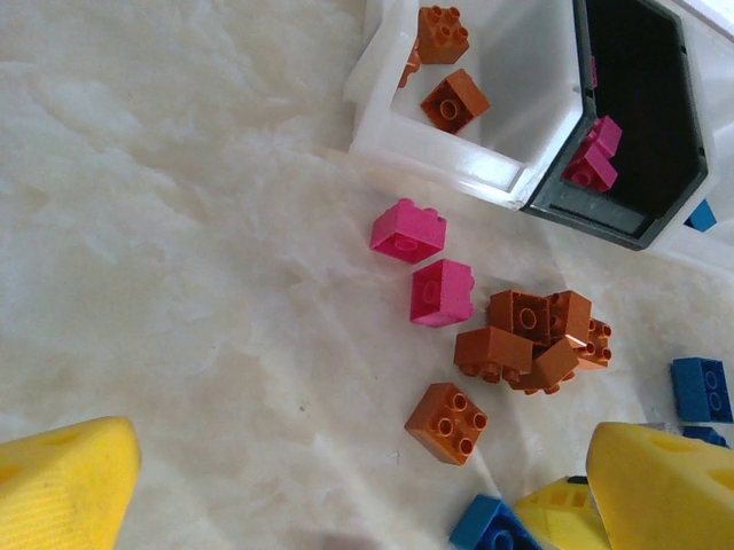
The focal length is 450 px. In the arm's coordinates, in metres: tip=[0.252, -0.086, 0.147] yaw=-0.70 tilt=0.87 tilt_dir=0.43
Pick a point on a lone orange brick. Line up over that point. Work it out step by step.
Lone orange brick: at (444, 422)
Spot straight below the gripper: (229, 431)
Gap right in the picture ≈ 0.105 m
Gap up in the picture ≈ 0.005 m
Picture right, in the arm's axes = (cos(yaw), sin(yaw)) = (cos(-0.70), sin(-0.70)) = (0.765, -0.644)
Picture up, in the arm's axes = (-sin(yaw), cos(yaw)) = (0.644, 0.765)
Move = gap right × picture right + gap up × picture up = 0.105 × (0.765, -0.644) + 0.005 × (0.644, 0.765) = (0.084, -0.064) m
Goal = tip + move = (0.252, -0.086) + (0.084, -0.064) = (0.336, -0.150) m
Distance to move = √(0.084² + (-0.064)²) = 0.106 m
Already lined up (within 0.02 m)? 0.106 ≥ 0.02, so no
